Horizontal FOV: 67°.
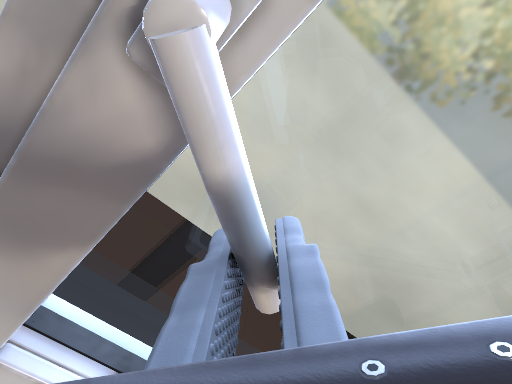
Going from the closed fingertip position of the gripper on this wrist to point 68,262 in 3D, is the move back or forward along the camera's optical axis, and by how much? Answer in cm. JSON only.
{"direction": "forward", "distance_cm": 5.1}

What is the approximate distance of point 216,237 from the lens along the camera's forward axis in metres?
0.169

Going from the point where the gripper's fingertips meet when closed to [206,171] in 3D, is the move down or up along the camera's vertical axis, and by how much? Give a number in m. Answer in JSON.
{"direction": "up", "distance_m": 0.032}

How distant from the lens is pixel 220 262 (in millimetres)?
144

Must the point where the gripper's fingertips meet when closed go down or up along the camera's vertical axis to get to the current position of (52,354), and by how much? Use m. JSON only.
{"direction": "down", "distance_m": 0.123}

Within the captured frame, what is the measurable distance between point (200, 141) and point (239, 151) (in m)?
0.013

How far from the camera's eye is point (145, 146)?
0.181m

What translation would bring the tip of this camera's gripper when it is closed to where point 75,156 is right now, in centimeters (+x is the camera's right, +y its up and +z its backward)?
(-9.0, 4.3, -0.4)

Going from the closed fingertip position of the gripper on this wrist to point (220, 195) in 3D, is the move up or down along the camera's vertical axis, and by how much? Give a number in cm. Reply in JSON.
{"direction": "up", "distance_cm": 2.4}

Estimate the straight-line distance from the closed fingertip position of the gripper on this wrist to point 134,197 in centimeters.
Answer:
7.1

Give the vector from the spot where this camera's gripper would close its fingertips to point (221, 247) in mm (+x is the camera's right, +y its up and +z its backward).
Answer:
(-16, 3, 27)

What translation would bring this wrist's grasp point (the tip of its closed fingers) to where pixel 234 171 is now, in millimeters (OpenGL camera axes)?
(-9, 32, 59)

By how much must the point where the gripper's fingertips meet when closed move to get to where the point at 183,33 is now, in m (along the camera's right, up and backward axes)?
(-0.021, 0.067, 0.084)

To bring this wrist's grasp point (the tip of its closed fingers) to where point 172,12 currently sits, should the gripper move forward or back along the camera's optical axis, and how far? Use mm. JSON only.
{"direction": "back", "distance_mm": 82}

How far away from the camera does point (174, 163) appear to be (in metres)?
2.234

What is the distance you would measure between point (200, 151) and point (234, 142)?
0.036 ft

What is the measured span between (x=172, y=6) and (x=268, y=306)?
121mm

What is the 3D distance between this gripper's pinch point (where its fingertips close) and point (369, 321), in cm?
300.2

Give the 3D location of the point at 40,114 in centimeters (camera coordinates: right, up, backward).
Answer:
(-9.9, 3.6, -17.7)

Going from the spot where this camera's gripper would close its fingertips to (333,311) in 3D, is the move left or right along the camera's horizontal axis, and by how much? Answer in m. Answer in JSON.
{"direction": "right", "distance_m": 0.018}
